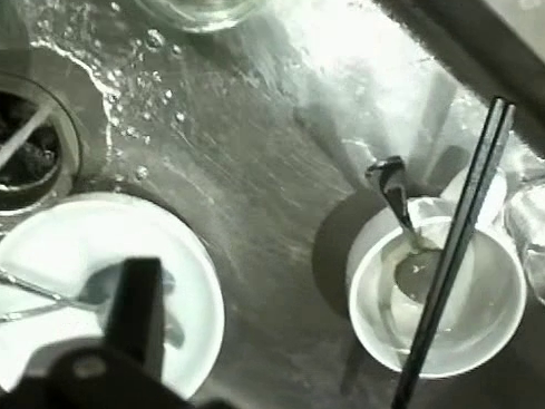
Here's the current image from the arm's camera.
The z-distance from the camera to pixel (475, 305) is 54cm.
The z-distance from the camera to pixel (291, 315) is 60cm.
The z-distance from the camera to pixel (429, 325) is 51cm.
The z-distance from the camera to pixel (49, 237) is 52cm.
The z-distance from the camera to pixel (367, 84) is 54cm.
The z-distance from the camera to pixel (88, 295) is 54cm.
